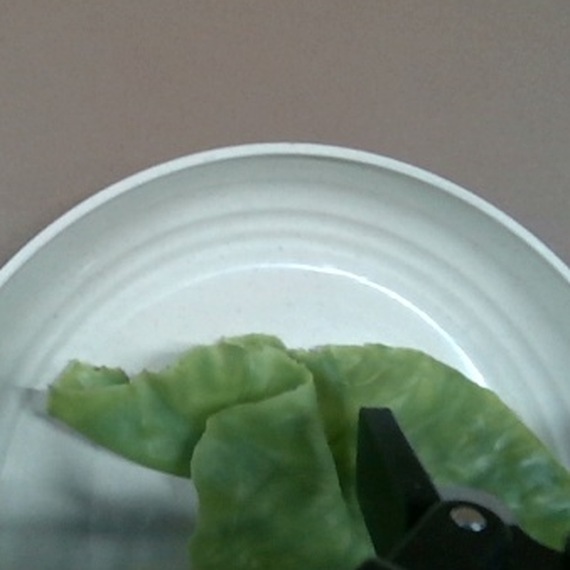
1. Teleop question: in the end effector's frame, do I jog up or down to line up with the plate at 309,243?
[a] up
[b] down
[a]
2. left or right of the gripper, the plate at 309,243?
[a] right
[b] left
[a]
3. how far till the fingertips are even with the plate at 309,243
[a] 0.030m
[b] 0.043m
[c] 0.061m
[a]
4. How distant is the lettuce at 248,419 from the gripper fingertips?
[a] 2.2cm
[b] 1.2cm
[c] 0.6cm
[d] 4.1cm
[a]
